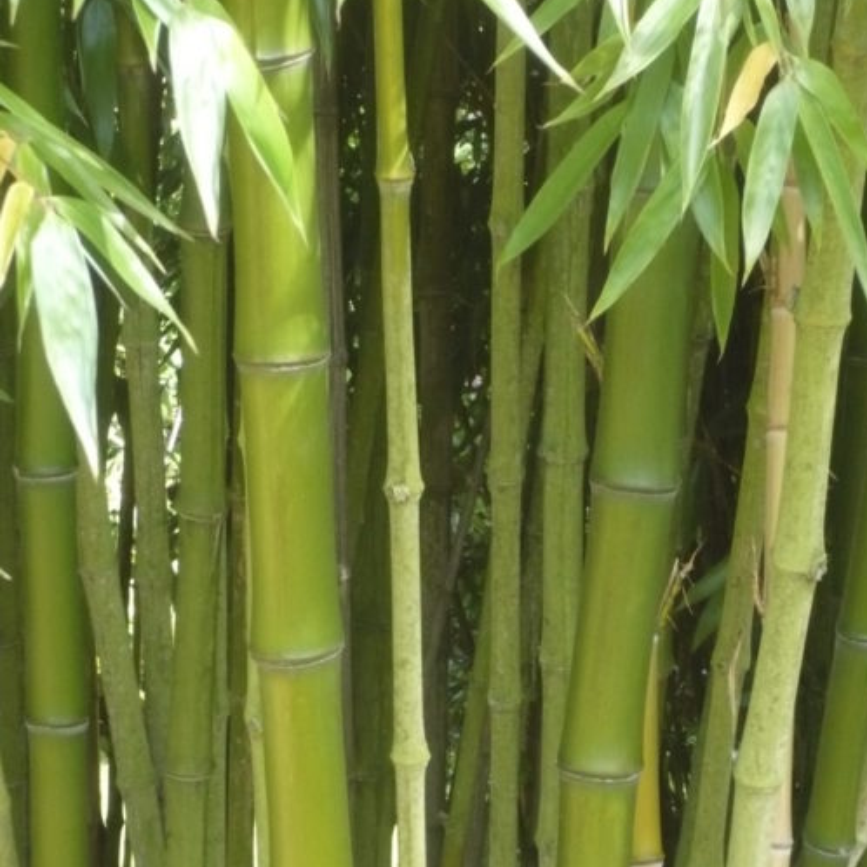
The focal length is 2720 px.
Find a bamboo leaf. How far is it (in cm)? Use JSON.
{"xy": [67, 324], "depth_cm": 158.8}
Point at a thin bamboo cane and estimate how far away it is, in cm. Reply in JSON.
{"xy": [404, 615], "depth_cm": 198.6}
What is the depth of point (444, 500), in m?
2.711
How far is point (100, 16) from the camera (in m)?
2.099
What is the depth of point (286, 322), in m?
1.875
